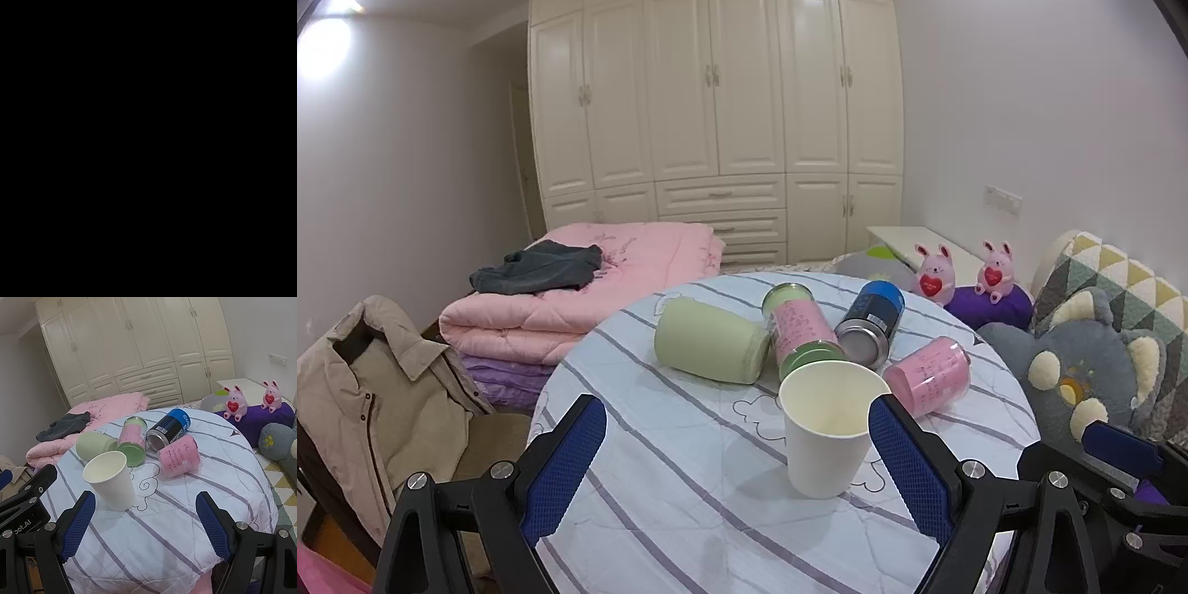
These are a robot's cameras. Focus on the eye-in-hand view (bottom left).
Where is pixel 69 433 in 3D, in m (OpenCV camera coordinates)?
(-0.571, -0.093, 1.081)

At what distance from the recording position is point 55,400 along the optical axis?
3164mm

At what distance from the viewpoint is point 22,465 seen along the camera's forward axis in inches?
83.63

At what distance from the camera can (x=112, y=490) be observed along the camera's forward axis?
0.741 ft

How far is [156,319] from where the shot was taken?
5.014 ft

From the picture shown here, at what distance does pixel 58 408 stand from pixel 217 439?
375.9 centimetres

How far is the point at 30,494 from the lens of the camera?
10.0cm

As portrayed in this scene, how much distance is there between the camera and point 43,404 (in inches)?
109.41

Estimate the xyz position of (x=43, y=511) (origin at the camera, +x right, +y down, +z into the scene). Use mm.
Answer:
(-72, 45, 87)

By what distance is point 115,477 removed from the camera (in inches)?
8.53

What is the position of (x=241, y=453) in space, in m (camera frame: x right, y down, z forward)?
(0.194, 0.016, 0.297)

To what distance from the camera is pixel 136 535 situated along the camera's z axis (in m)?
0.215

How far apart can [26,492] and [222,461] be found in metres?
0.310

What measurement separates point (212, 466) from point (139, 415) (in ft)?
1.242

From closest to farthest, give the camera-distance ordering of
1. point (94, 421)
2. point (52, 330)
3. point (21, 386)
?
point (94, 421) < point (52, 330) < point (21, 386)

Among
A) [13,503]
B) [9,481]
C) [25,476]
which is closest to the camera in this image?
[13,503]

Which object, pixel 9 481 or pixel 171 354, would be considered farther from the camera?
pixel 171 354

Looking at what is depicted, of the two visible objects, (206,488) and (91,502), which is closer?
(91,502)

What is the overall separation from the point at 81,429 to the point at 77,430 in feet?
0.103

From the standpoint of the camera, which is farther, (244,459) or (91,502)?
(244,459)

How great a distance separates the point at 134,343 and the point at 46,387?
234.4 centimetres

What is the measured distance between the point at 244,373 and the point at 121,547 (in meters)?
2.057

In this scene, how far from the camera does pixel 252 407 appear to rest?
69.1 centimetres
